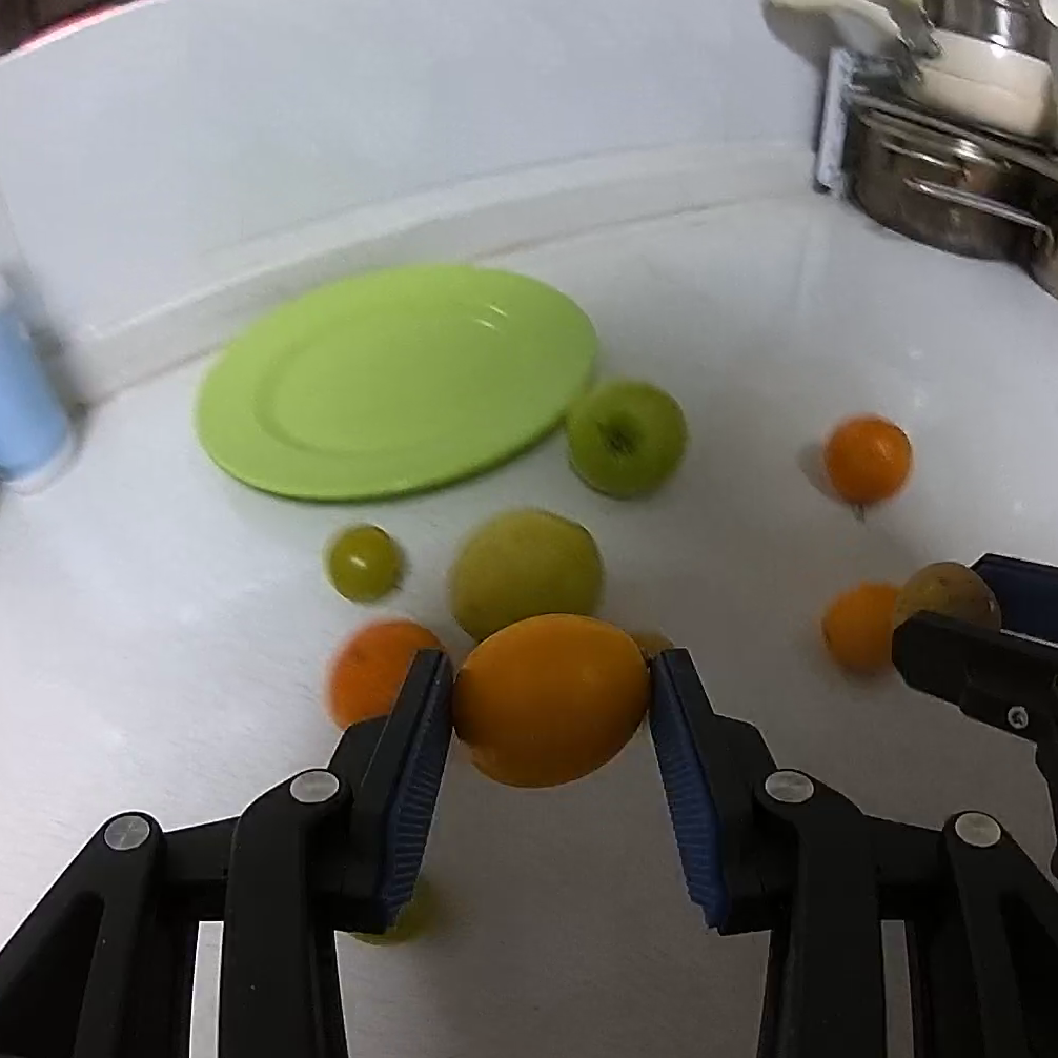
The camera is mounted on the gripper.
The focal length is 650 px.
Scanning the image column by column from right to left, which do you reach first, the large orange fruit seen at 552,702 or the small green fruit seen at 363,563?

the large orange fruit

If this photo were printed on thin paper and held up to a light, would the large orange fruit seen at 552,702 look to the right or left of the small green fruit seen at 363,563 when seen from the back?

left

